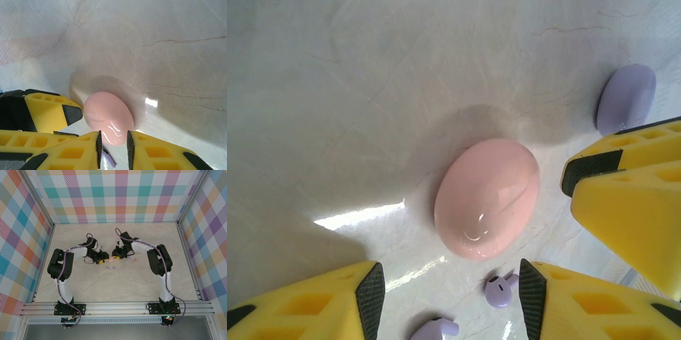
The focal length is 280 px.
- what is distance of the salmon disc located at [486, 198] to the camera
Tell me briefly.
- That's 10 cm.
- Judge whether the spot at [536, 70] lies more than 20 cm away from the camera.
- No.
- what depth is the purple charging case located at [627, 98] at
Tell me briefly.
- I'd say 16 cm.
- Which lies at a shorter distance from the camera: the spot at [405, 122] or the spot at [531, 148]? Tell me briefly.
- The spot at [405, 122], it seems.
- Along the viewing direction, how far away is the spot at [393, 298]? Tell me briefly.
- It's about 11 cm away.
